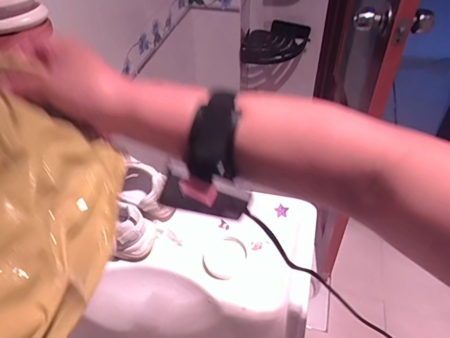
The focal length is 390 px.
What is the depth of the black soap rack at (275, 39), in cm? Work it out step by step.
Edges: (242, 41), (309, 41)
Physical size ≈ 23.2 cm
Size in pixels = 309 - 242 = 67 px
Distance = focal length × physical size / size in pixels = 390 × 23.2 / 67 = 135.0 cm
